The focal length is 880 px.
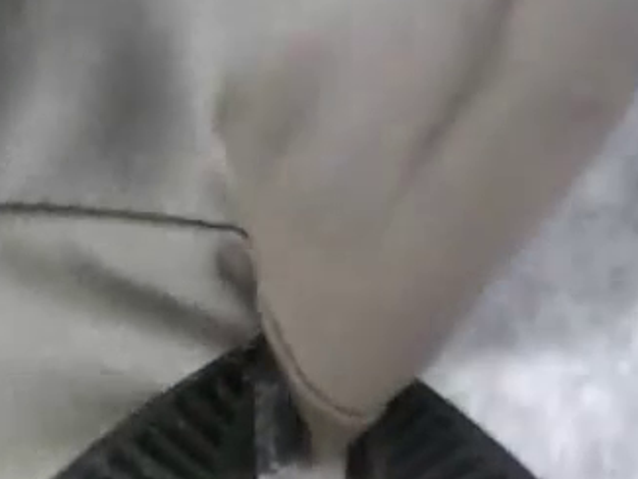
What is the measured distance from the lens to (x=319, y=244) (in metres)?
0.113

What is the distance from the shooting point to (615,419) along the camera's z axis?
0.128 metres

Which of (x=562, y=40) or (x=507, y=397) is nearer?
(x=562, y=40)

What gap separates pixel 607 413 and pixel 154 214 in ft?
0.231

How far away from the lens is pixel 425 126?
107mm

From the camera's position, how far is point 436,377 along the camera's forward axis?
0.401 ft

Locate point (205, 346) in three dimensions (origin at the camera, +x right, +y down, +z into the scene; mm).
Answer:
(-15, 15, 122)

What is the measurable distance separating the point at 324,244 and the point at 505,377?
0.114 feet

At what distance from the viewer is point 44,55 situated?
0.353 ft

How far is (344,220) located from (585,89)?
33 mm

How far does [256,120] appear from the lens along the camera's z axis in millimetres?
108

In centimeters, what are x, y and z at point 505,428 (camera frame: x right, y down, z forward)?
(2.8, 2.8, 13.0)

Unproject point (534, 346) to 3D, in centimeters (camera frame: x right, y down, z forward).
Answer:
(3.0, 1.5, 12.3)

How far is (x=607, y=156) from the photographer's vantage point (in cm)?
10.8

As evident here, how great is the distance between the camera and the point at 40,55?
0.108 meters

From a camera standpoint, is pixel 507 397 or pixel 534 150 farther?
pixel 507 397

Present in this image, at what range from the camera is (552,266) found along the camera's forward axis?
117 mm

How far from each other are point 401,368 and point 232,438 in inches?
0.98

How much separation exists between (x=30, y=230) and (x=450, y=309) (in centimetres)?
5.5
